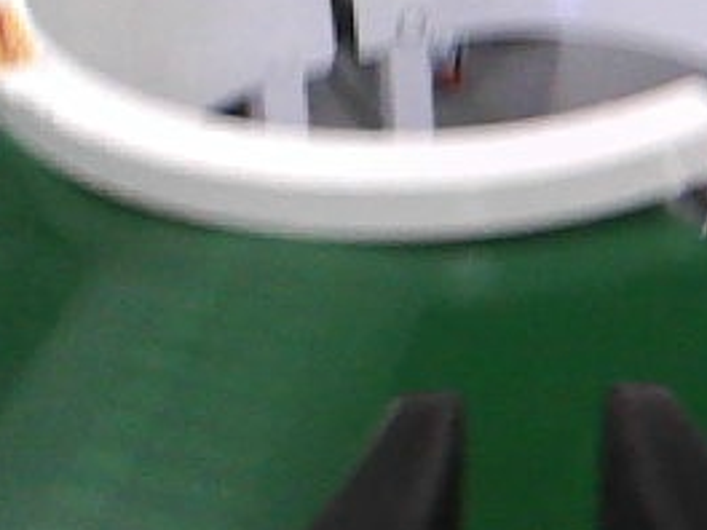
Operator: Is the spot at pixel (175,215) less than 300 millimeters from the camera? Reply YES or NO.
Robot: NO
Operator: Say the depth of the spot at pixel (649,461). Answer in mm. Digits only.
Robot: 100
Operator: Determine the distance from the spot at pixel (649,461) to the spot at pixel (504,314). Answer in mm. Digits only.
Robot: 502
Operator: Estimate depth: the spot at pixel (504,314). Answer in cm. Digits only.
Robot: 60.1
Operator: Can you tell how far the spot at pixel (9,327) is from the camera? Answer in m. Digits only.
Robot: 0.623
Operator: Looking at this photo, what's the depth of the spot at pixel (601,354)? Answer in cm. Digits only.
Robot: 57.7
